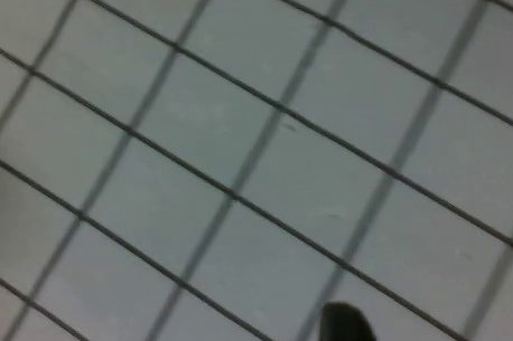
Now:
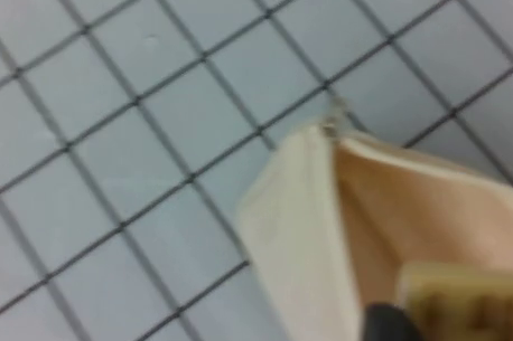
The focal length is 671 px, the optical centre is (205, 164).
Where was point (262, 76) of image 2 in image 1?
out of view
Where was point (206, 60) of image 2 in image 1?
out of view
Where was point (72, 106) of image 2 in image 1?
out of view
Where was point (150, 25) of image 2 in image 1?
out of view
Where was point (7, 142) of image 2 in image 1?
out of view
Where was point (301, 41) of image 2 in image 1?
out of view
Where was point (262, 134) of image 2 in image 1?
out of view
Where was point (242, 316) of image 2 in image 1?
out of view
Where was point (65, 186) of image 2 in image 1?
out of view
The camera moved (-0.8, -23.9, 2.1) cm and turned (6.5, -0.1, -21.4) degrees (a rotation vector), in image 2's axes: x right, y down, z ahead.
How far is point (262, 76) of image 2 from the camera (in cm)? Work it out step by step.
Same point in image 1: out of view, so can't triangulate
Estimated depth ≈ 34.3 cm
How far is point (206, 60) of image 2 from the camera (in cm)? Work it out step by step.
Same point in image 1: out of view, so can't triangulate
Estimated depth ≈ 34.6 cm
